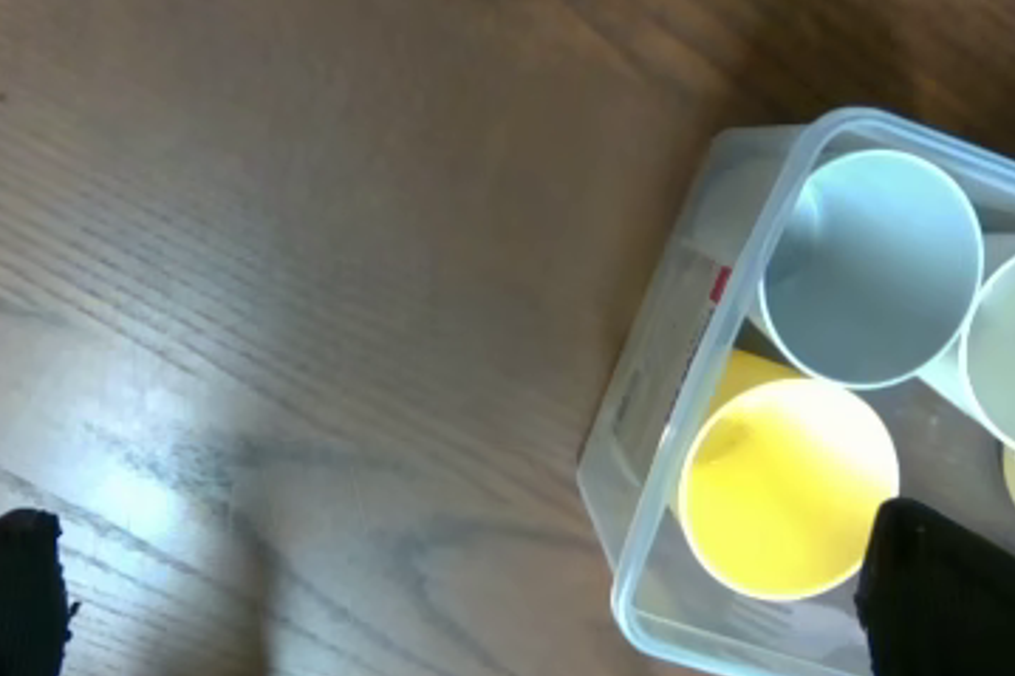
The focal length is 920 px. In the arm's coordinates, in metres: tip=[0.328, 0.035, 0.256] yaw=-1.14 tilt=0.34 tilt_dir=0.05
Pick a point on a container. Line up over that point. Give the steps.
Container: pixel (787, 646)
Spot straight below the gripper: (353, 218)
Error right in the image ≈ 0.156 m
Error up in the image ≈ -0.150 m
Image right, in the arm's axes = (cos(yaw), sin(yaw)) = (cos(-1.14), sin(-1.14)) = (0.418, -0.909)
Image up, in the arm's axes = (-sin(yaw), cos(yaw)) = (0.909, 0.418)
Move = error right × image right + error up × image up = 0.156 × (0.418, -0.909) + (-0.150) × (0.909, 0.418) = (-0.071, -0.205) m
New position = tip + move = (0.328, 0.035) + (-0.071, -0.205) = (0.257, -0.170) m
Distance to move = √((-0.071)² + (-0.205)²) = 0.217 m
Lined up to begin with (within 0.02 m)? 0.217 ≥ 0.02, so no
